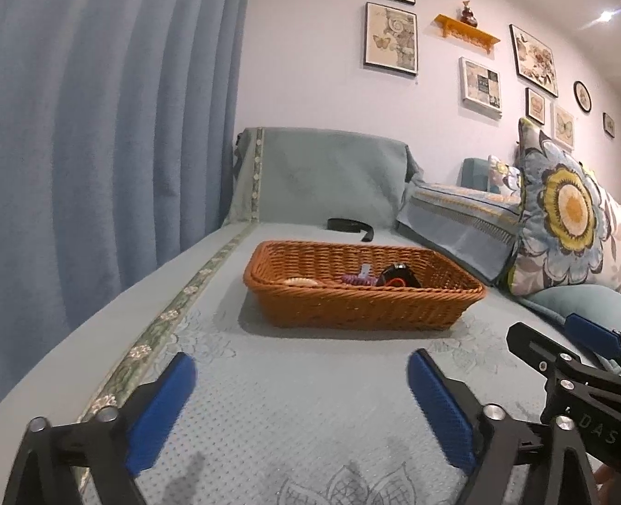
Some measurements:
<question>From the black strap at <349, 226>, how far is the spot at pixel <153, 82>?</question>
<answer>857 mm.</answer>
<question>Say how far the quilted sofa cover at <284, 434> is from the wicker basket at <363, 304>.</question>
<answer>164 mm.</answer>
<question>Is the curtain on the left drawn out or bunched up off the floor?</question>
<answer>Drawn out, hanging in folds</answer>
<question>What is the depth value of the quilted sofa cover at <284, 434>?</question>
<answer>168 mm.</answer>
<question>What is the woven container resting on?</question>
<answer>It is resting on the pale, fabric-covered seat of a sofa.</answer>
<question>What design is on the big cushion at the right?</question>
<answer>Large flowers, one with a yellow centre</answer>
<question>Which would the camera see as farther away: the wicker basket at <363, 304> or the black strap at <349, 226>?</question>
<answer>The black strap.</answer>
